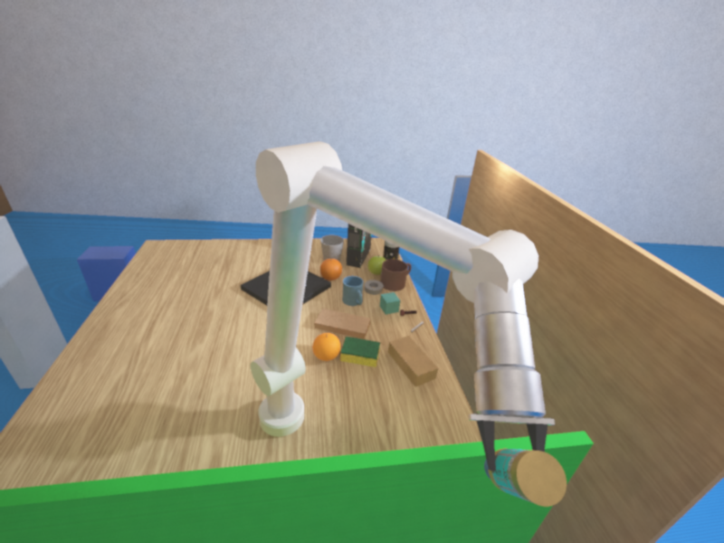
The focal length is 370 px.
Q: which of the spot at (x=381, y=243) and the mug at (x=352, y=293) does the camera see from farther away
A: spot at (x=381, y=243)
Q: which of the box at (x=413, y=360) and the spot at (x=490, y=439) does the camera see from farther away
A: box at (x=413, y=360)
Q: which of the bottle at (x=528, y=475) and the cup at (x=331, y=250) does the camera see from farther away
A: cup
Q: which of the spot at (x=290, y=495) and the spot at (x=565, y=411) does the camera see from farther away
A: spot at (x=565, y=411)
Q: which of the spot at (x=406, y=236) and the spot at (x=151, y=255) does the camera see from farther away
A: spot at (x=151, y=255)
